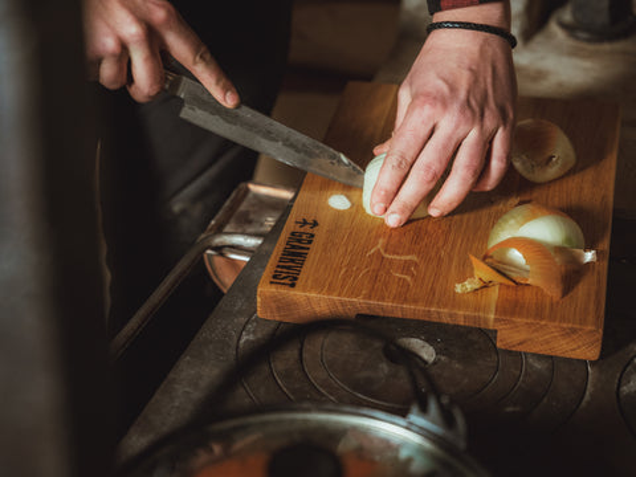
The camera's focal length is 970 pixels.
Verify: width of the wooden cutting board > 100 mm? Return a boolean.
true
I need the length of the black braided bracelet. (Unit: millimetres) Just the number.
74
